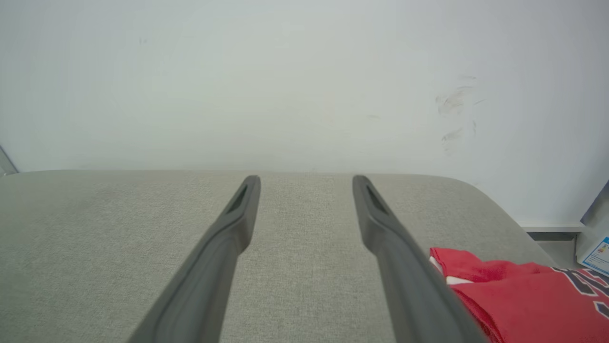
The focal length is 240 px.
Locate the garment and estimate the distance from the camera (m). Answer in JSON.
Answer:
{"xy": [523, 296], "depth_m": 0.208}

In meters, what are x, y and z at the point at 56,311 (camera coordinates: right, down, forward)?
(-0.255, 0.148, 0.222)

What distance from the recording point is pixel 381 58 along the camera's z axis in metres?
0.52

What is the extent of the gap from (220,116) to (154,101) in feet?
0.58

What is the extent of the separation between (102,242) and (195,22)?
0.47 metres

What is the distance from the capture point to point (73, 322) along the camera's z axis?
0.702 ft

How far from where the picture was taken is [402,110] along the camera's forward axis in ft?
1.87

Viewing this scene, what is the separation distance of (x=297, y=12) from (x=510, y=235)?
0.56 m

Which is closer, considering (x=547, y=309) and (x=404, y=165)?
(x=547, y=309)

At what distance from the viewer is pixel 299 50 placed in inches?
20.58

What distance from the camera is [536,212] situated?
67.7 cm

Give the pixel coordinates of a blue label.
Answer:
(601,257)

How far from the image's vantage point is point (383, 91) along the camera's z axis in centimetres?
55.3

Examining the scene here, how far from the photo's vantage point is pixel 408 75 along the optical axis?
53.3 cm

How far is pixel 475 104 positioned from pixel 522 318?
515 millimetres

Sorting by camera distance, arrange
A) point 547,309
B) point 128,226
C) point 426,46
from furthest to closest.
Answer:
point 426,46, point 128,226, point 547,309

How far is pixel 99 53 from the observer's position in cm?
55.0

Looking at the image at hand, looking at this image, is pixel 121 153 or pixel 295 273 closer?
pixel 295 273

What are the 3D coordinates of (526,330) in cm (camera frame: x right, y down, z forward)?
(18.2, 13.2, 17.7)
